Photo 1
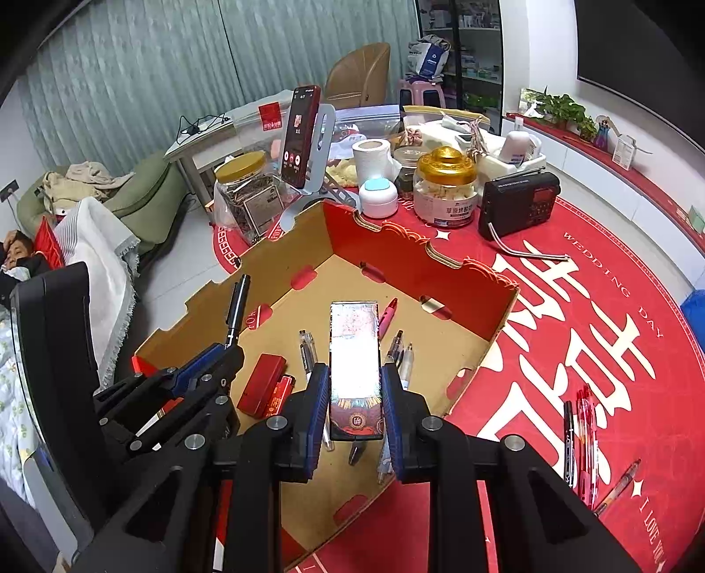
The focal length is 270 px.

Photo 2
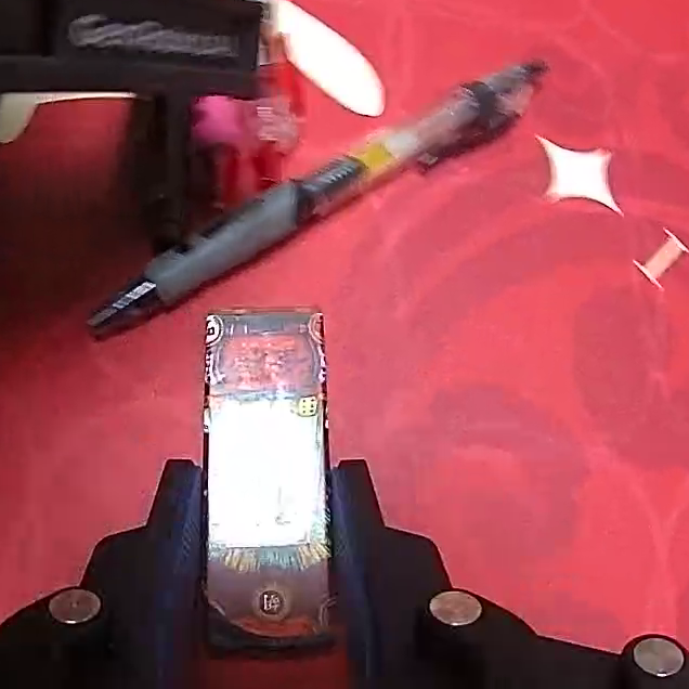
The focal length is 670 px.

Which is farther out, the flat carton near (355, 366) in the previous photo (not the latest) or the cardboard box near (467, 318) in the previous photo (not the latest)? It would be the cardboard box.
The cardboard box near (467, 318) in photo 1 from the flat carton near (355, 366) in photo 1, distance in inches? It's about 7 inches.
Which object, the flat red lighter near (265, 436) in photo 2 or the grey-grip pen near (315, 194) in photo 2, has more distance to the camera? The grey-grip pen, by depth.
